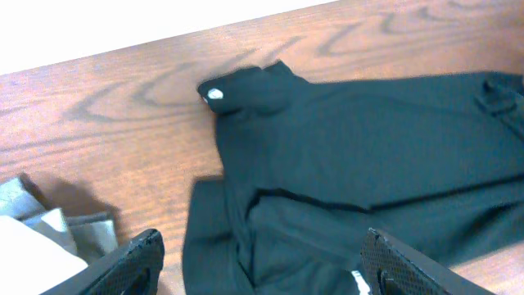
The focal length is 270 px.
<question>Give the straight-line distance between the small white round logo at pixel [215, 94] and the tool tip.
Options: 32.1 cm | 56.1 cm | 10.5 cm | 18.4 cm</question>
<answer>32.1 cm</answer>
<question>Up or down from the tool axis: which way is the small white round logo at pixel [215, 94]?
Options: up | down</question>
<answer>down</answer>
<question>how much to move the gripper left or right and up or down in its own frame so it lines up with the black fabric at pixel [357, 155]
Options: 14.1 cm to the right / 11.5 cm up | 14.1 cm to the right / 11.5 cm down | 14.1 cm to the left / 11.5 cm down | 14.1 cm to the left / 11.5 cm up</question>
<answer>14.1 cm to the right / 11.5 cm down</answer>
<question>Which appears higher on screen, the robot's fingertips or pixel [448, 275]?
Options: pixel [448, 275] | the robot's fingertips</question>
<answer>the robot's fingertips</answer>
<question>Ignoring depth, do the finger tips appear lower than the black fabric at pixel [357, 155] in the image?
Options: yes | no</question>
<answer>yes</answer>
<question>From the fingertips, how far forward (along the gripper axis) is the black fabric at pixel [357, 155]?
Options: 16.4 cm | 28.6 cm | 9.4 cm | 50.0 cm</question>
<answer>28.6 cm</answer>
